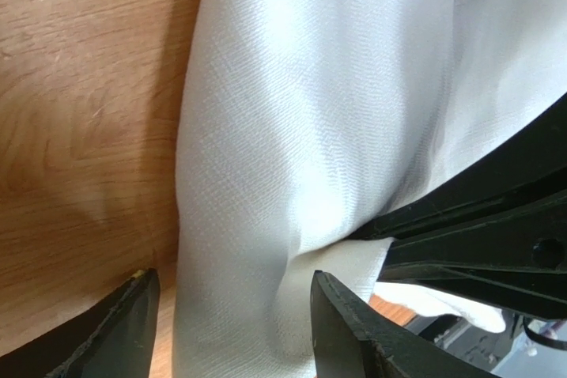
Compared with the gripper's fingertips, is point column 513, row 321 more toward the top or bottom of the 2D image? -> Bottom
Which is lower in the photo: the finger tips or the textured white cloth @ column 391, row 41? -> The finger tips
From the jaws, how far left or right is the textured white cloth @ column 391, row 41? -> Right 4.7 cm
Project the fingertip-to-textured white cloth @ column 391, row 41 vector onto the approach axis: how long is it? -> 6.0 cm
